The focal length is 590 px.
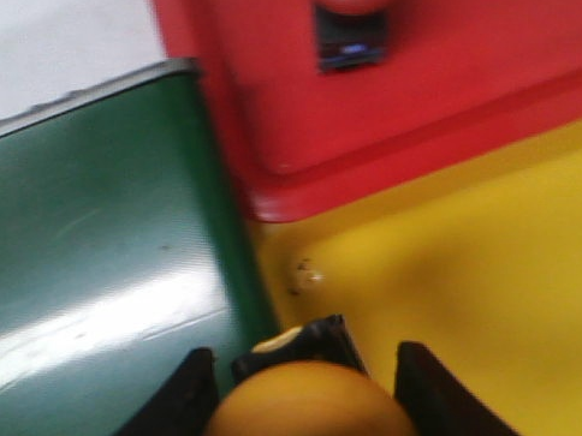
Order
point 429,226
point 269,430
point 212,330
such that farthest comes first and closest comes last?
point 429,226 > point 212,330 > point 269,430

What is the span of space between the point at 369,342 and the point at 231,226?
9.7 centimetres

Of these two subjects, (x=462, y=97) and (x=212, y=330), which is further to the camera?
(x=462, y=97)

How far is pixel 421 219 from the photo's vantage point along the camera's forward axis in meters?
0.271

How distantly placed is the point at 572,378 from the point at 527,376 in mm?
20

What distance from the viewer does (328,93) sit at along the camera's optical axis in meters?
0.277

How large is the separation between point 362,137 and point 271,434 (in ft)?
0.670

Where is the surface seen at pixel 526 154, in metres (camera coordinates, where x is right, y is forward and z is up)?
(0.106, 0.268, 0.029)

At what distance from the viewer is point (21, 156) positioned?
21.1 cm

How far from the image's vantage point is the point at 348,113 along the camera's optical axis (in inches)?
10.87

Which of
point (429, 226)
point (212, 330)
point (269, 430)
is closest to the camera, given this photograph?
point (269, 430)

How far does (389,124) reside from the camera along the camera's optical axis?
27.5cm

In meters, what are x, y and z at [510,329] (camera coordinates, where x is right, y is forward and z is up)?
(0.099, 0.267, -0.051)

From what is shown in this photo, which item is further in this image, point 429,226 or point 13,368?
point 429,226

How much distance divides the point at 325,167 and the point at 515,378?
0.421 feet

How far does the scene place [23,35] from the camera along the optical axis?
0.943 ft

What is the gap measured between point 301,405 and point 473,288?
19.8cm

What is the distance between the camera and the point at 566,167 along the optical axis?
0.271 metres

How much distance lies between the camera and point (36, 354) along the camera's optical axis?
0.679 feet

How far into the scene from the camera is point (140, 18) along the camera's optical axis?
0.939ft

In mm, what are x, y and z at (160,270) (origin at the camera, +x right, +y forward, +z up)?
(-46, 208, -19)

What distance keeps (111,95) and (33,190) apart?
1.69 inches

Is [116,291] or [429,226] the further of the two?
[429,226]
